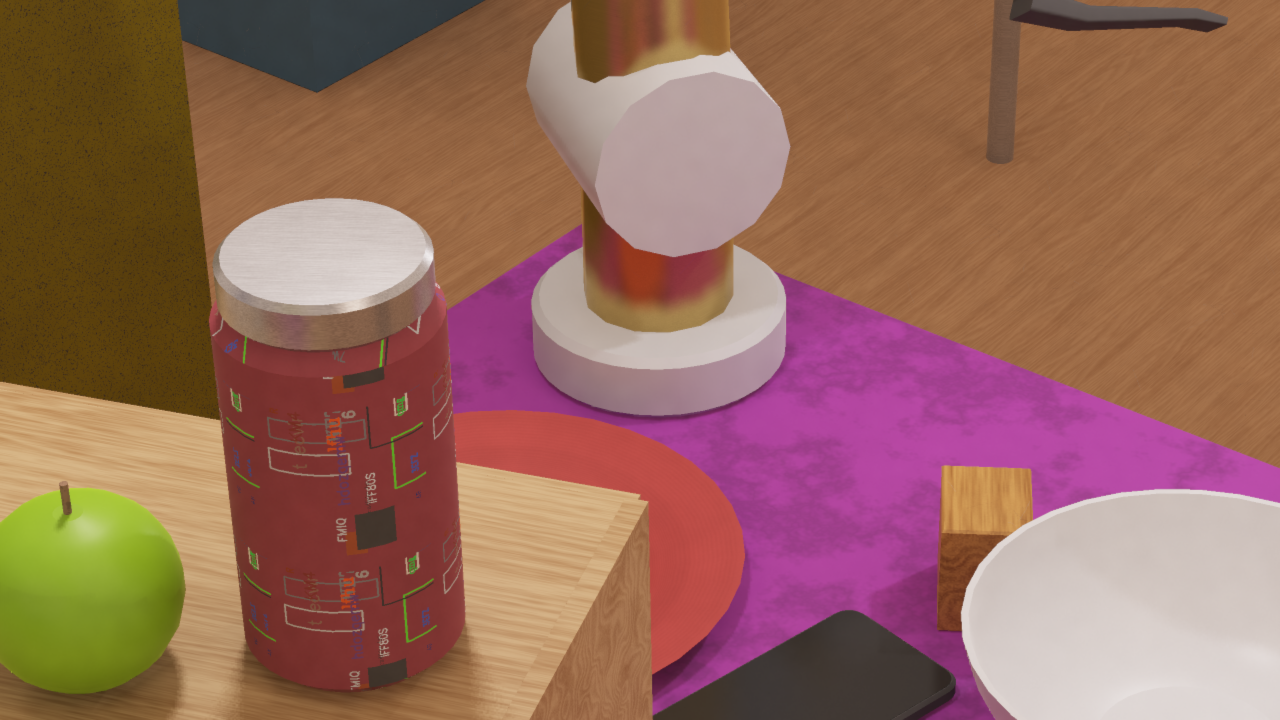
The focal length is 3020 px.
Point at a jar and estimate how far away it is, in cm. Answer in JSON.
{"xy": [339, 443], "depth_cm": 82.2}
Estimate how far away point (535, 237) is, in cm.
297.4
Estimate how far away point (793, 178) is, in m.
3.06
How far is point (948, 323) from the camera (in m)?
2.83
